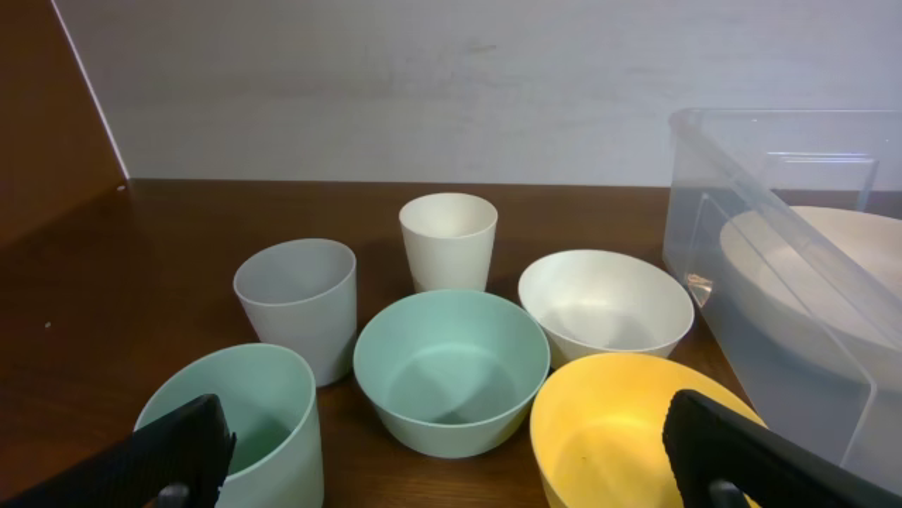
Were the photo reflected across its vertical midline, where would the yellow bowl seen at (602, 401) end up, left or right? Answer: left
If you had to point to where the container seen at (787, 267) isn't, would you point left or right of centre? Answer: left
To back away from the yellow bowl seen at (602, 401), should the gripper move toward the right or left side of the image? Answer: left
